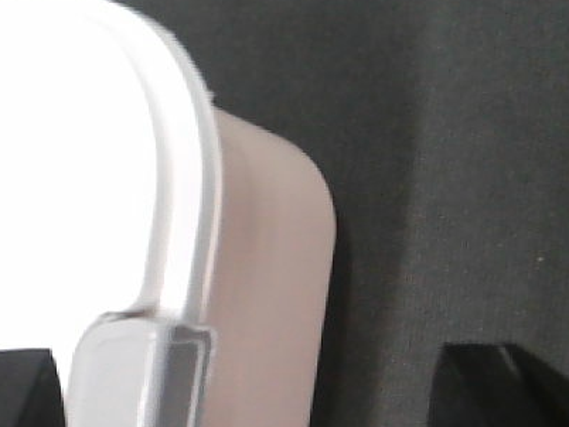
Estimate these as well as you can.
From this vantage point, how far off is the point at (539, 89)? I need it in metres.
Close to 0.283m.
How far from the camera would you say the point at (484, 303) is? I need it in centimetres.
The point at (484, 303) sits about 28.7cm away.
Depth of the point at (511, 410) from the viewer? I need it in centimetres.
It's about 9.5cm away.
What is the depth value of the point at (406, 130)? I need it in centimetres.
It's about 30.6cm away.
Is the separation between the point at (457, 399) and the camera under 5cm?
no
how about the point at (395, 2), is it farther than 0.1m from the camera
yes
